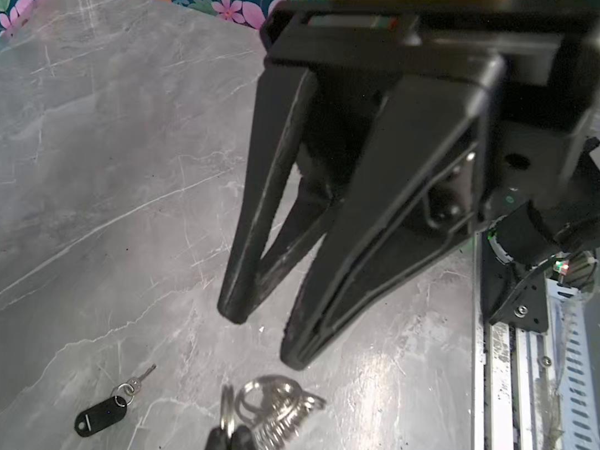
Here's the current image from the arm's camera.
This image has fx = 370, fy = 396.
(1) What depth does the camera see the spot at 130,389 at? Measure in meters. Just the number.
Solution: 0.334
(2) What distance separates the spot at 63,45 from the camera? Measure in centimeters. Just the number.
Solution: 51.3
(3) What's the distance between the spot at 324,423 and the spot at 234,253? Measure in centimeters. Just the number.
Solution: 31.2
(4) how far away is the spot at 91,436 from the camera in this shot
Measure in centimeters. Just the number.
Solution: 30.9
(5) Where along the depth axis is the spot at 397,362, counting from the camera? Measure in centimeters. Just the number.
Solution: 42.2
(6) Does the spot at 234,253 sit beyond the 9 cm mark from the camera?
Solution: yes
